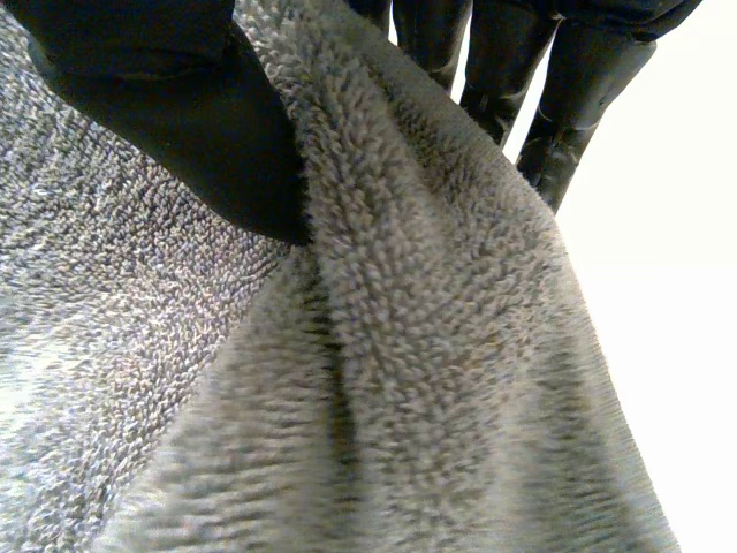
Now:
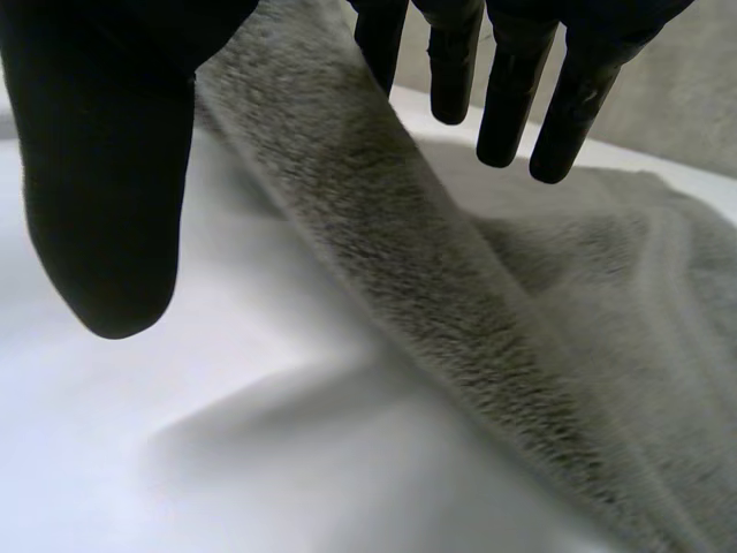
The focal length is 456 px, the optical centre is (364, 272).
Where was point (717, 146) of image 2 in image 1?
out of view
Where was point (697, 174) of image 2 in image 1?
out of view
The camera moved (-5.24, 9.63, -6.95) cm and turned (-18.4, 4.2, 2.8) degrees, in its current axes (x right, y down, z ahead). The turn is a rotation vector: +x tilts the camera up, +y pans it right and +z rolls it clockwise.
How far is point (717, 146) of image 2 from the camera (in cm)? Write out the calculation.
Match in image 1: out of view, so can't triangulate
Depth by eye: about 51.3 cm
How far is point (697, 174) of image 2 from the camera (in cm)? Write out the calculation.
Match in image 1: out of view, so can't triangulate
Depth by eye: about 50.6 cm
